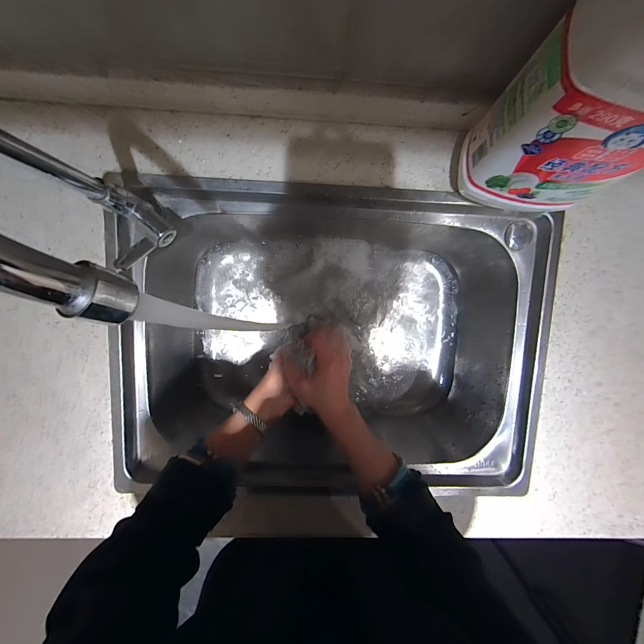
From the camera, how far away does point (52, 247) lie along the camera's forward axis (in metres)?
0.345

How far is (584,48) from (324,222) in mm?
330

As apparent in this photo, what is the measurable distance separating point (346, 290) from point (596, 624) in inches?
34.35

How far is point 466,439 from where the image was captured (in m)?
0.437

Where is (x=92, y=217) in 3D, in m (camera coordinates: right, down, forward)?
(-0.285, -0.130, 0.340)

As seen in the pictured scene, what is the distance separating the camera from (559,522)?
41.6 centimetres

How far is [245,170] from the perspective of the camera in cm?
34.5

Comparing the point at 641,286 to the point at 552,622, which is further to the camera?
the point at 552,622

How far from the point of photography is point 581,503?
41.2cm

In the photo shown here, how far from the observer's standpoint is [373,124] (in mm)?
342

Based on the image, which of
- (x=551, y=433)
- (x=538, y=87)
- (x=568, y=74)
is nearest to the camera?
(x=568, y=74)

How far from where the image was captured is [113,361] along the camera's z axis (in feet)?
1.165

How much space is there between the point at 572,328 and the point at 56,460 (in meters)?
0.733

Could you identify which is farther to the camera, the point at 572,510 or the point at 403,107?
the point at 572,510

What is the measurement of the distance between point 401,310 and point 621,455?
385 mm

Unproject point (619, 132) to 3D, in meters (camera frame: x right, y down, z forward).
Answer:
(0.231, -0.147, 0.212)

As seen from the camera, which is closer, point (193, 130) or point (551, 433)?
point (193, 130)

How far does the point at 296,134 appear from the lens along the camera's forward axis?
0.339 meters

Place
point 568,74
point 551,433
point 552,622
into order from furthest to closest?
point 552,622 > point 551,433 > point 568,74

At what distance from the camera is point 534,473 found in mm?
406

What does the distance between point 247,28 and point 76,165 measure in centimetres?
25.5

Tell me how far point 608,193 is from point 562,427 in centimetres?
33.1

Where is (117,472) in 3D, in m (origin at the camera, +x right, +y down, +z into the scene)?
(-0.278, 0.205, 0.371)
